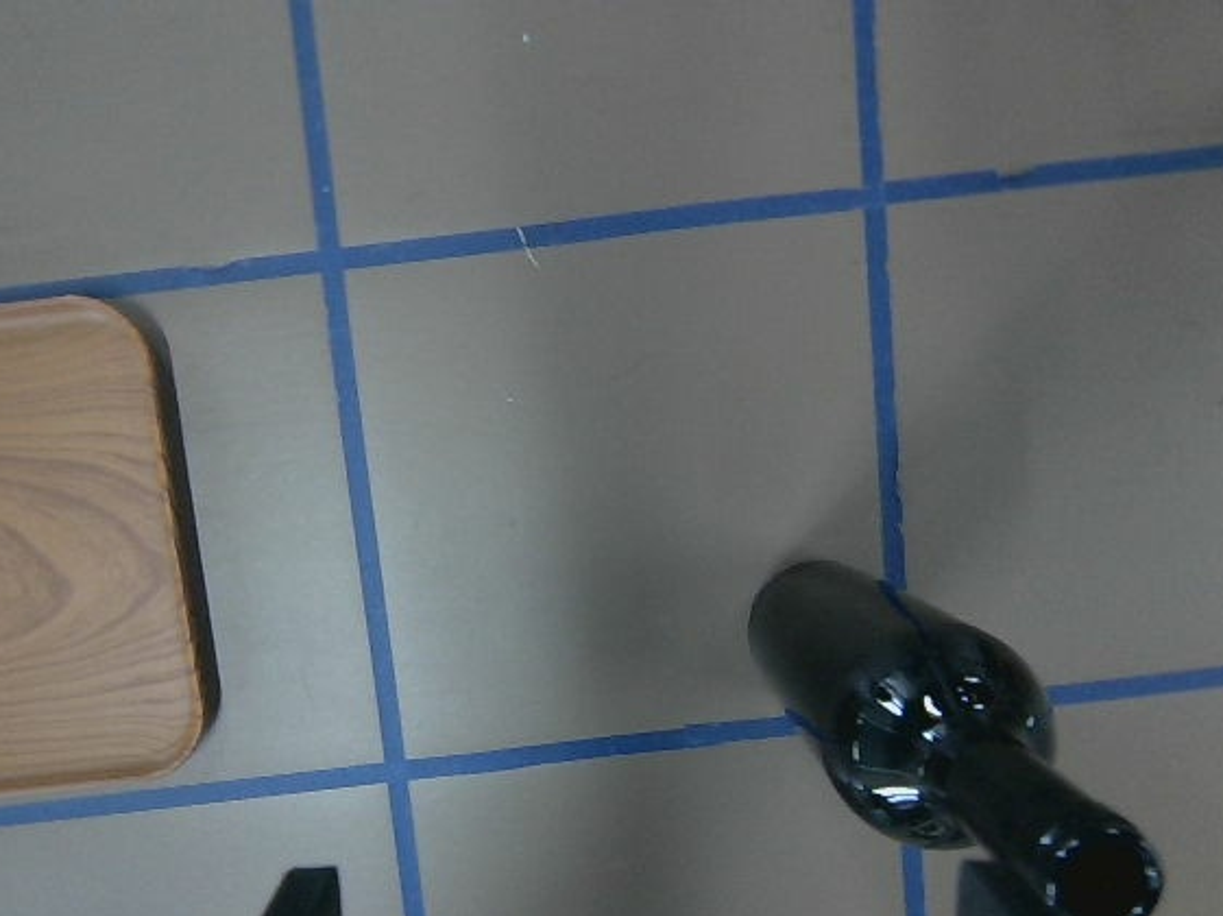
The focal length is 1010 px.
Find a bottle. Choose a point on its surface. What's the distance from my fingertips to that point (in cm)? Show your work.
Where the fingertips would meet: at (641, 889), depth ≈ 16.0 cm
Bottle: at (929, 720), depth ≈ 30.3 cm
Forward = object depth - fingertip depth = 30.3 - 16.0 = 14.3 cm
Right of the fingertips ≈ 9.7 cm
Down from the fingertips ≈ 0.2 cm
Straight-line distance = sqrt(forward^2 + right^2 + down^2) = sqrt(14.3^2 + 9.7^2 + 0.2^2) = 17.3 cm
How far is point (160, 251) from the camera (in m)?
0.452
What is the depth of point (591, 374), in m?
0.459
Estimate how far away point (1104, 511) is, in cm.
46.6
